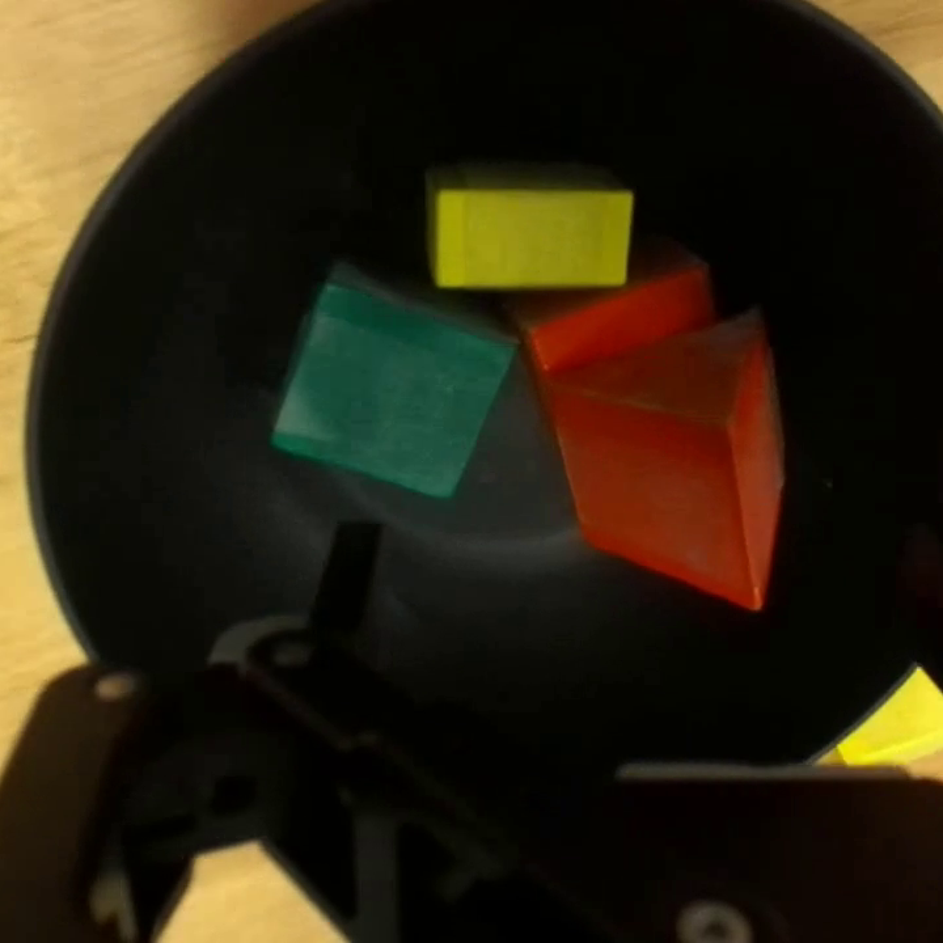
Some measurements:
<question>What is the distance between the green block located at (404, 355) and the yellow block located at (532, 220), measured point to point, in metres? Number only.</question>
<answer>0.036</answer>
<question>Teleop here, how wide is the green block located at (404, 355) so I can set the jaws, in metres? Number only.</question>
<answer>0.039</answer>
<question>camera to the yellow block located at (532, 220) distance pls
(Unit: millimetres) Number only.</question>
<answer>176</answer>
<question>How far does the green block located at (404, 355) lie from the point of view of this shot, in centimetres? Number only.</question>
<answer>18.9</answer>
